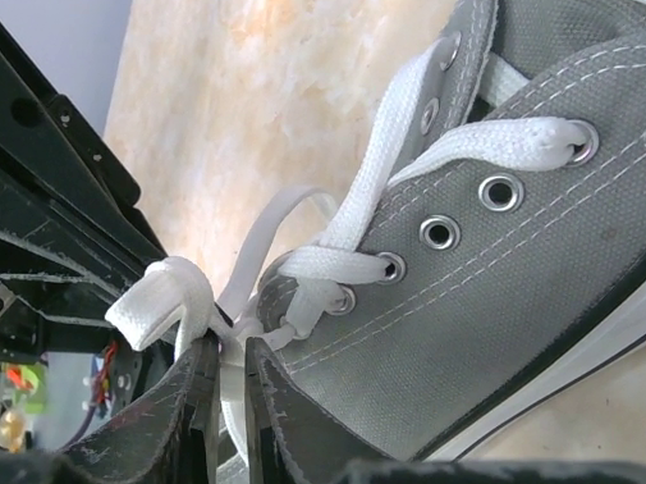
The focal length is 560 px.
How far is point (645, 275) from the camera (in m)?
0.112
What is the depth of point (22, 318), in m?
0.442
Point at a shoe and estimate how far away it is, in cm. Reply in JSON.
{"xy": [564, 202], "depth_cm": 11.3}
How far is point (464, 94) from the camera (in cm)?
12.7
